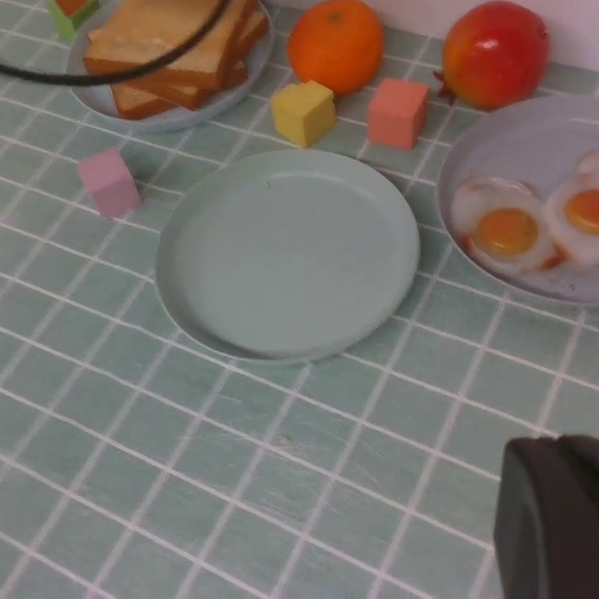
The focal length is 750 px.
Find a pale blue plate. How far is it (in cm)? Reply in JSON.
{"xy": [289, 248], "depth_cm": 54.9}
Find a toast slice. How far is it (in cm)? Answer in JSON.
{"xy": [149, 26], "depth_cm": 64.3}
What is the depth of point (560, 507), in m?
0.092
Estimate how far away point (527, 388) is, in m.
0.465
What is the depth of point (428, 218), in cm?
54.7
